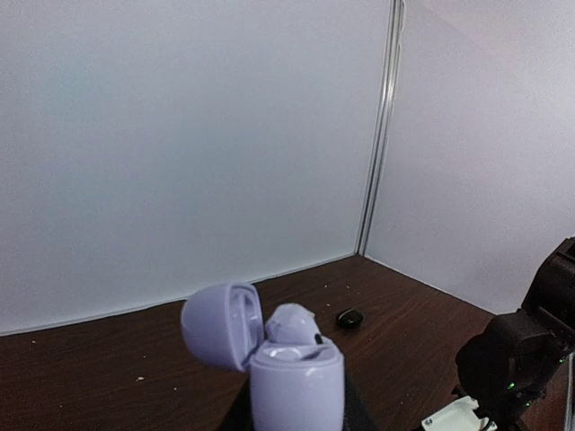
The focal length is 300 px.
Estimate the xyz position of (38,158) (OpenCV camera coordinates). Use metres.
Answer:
(-0.405, -0.105, 0.350)

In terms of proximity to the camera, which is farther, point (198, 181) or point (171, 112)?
point (198, 181)

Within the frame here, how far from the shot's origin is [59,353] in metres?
0.349

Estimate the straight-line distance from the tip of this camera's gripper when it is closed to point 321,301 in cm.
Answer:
58.0

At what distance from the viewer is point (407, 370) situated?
45.0 cm

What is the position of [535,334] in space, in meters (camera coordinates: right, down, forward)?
(0.189, 0.086, 0.175)

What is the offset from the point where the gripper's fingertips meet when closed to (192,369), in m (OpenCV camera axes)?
(-0.154, 0.164, 0.307)

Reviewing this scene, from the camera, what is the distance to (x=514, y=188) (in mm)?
649

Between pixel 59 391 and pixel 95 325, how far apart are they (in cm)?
16.7

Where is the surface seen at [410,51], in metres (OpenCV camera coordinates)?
(0.367, -0.552, 0.809)

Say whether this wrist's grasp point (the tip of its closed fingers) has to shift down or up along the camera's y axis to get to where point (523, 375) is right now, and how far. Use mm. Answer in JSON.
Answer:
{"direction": "down", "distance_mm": 66}

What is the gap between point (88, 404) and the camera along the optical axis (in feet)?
0.932

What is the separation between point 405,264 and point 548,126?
0.600 metres

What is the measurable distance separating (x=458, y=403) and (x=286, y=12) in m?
0.763

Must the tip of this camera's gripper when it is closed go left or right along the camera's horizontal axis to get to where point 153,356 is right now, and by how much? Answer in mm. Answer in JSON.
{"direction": "left", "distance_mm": 223}

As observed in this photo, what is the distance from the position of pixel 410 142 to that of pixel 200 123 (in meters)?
0.630

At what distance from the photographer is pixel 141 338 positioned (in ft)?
1.444

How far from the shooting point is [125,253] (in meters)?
0.498

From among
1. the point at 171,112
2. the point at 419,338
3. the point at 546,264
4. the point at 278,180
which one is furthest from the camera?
the point at 278,180

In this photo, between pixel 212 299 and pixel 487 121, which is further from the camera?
pixel 487 121

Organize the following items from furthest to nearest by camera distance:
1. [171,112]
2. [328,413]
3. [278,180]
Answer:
1. [278,180]
2. [171,112]
3. [328,413]

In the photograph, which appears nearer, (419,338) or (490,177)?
(419,338)

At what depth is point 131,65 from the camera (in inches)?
16.16

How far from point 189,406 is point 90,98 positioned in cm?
48.6

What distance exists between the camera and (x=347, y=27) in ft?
2.294

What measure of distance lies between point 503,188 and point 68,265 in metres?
0.998

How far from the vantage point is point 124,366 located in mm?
370
